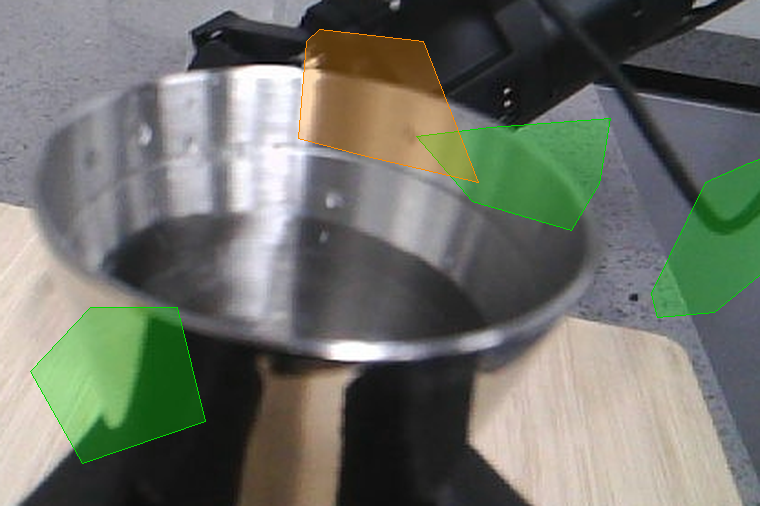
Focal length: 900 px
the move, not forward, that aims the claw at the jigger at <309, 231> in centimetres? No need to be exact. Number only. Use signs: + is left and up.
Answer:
0, 3
